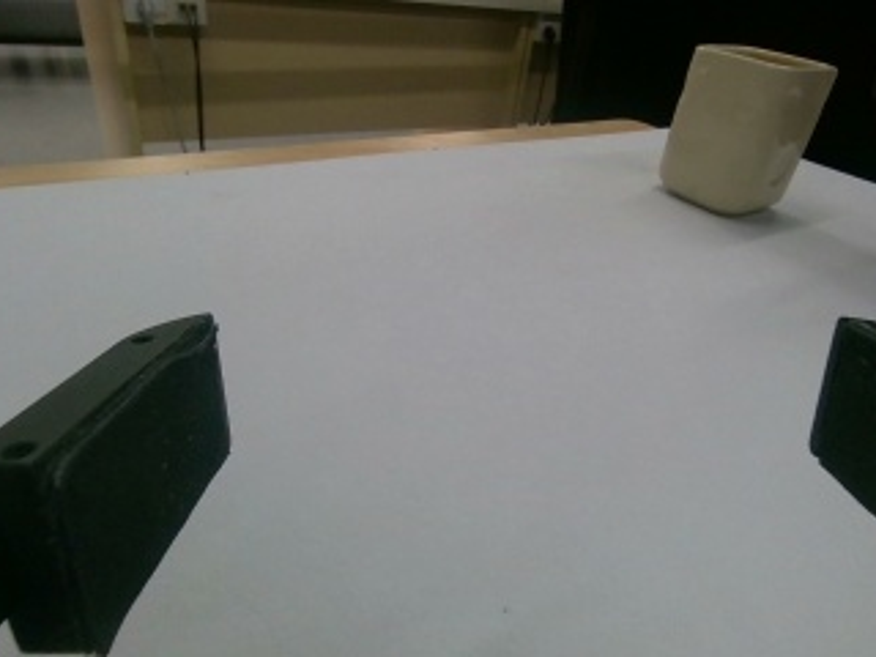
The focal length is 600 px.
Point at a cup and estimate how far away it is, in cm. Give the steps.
Position in the image: (756, 88)
Opposite edges: (676, 108), (804, 148)
Apparent size = √((804 - 676)² + (148 - 108)²) = 134 px
Real size ≈ 9.8 cm
Depth = focal length · real size / apparent size = 600 · 9.8 / 134 = 43.9 cm
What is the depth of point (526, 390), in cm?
24.4
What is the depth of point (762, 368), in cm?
28.1
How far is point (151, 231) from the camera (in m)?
0.315
